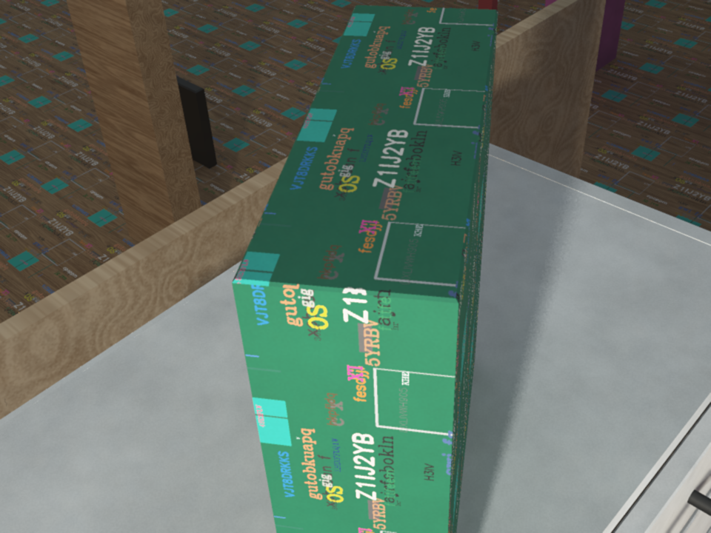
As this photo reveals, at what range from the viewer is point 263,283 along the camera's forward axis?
21.2cm

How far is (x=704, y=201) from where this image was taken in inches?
98.78

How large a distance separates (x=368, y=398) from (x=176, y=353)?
257 millimetres

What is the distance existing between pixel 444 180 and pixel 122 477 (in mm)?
246

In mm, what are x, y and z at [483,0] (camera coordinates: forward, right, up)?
(2691, 402, 837)

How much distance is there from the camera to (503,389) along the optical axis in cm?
43.8

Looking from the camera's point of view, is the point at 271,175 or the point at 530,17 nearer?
the point at 271,175

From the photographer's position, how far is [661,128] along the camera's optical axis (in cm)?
283.0

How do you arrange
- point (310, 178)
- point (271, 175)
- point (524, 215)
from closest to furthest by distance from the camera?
1. point (310, 178)
2. point (524, 215)
3. point (271, 175)

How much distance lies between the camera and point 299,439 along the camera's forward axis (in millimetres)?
249

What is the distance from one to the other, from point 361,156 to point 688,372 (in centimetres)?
26.8

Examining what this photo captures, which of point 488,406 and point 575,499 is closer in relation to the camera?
point 575,499

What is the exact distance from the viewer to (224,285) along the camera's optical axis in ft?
1.673

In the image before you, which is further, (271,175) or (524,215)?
(271,175)

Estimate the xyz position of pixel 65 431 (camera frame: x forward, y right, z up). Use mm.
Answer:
(428, -145, -83)

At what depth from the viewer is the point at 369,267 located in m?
0.214

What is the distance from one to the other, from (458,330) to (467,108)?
8.9 centimetres

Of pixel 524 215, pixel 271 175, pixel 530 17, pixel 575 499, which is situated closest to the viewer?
pixel 575 499

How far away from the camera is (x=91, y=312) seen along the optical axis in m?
0.708

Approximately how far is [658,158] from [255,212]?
217.7cm

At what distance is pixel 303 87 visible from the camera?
10.344 feet

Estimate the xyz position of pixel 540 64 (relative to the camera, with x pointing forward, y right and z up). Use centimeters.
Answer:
(109.4, 23.6, 25.8)

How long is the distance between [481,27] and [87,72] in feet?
6.592
